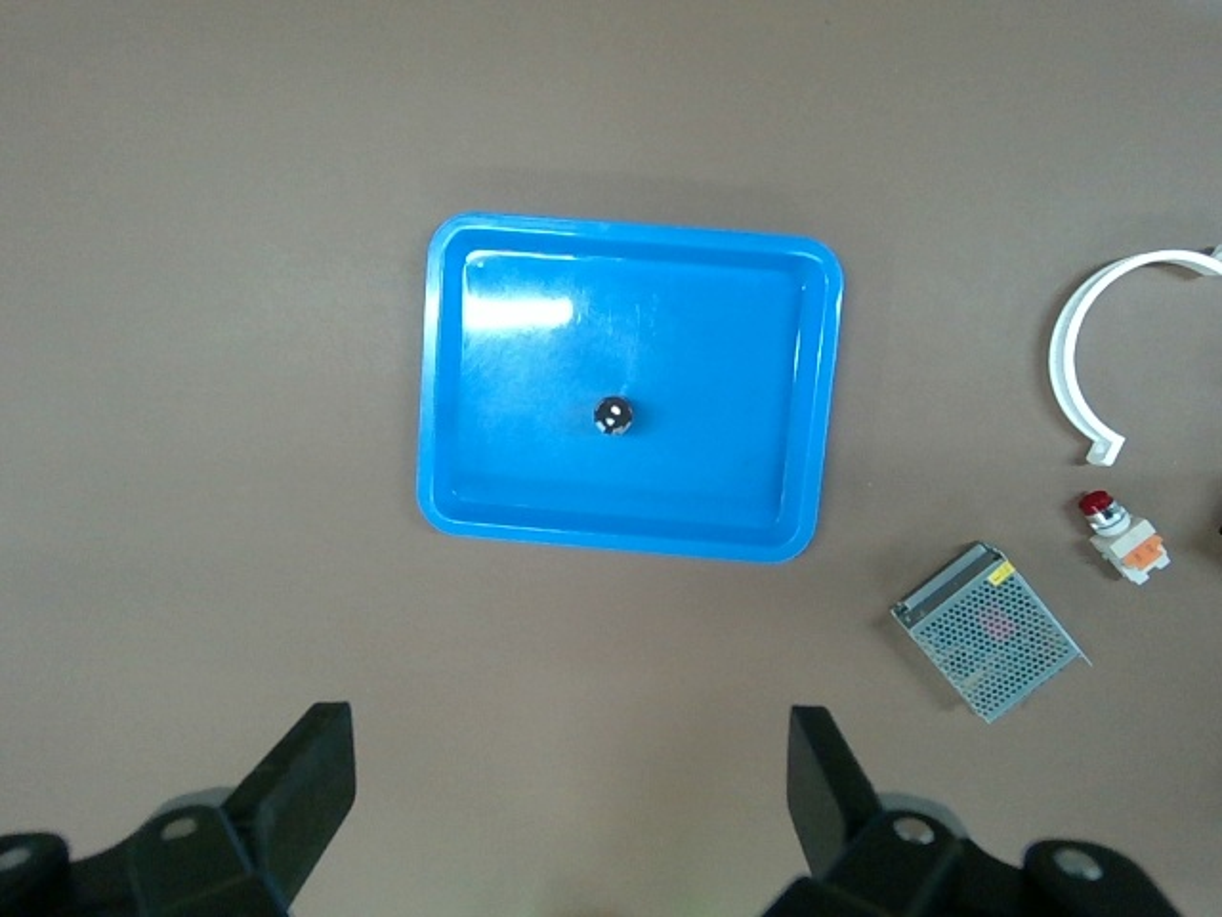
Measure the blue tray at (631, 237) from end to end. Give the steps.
True span ≈ 33.5 cm
Edges: (422, 372), (832, 403)
Span in pixels = sqrt((832 - 422)^2 + (403 - 372)^2) = 411 px
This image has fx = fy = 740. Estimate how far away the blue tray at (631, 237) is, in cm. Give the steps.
Distance from the camera = focal length * true span / span in pixels = 740 * 33.5 / 411 = 60.3 cm
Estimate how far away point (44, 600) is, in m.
0.671
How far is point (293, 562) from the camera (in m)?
0.661
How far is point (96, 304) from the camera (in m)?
0.635
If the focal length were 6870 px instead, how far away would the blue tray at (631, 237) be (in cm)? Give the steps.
Distance from the camera = focal length * true span / span in pixels = 6870 * 33.5 / 411 = 560.0 cm
